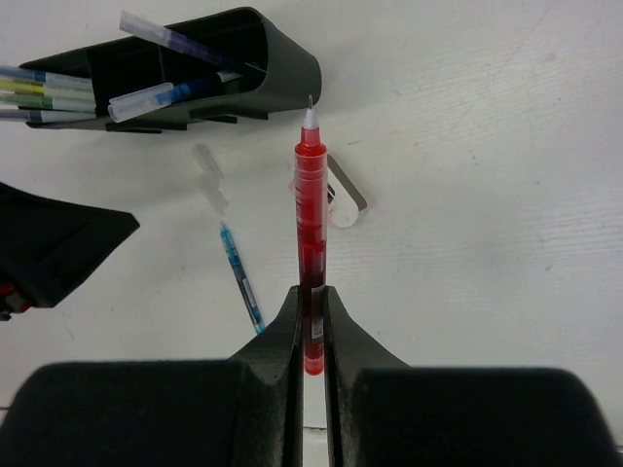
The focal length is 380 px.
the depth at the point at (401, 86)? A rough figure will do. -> 30 centimetres or so.
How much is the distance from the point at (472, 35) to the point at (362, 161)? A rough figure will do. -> Just about 12 centimetres.
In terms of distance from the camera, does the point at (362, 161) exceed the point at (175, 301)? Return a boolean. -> false
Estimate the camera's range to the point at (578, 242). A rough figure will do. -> The point at (578, 242) sits about 28 centimetres away.
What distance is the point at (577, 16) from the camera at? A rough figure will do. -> Estimated at 25 centimetres.
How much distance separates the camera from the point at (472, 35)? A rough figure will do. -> I'd say 28 centimetres.
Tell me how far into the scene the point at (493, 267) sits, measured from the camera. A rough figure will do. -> 31 centimetres, roughly.
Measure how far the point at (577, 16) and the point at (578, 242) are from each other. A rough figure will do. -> Looks like 16 centimetres.
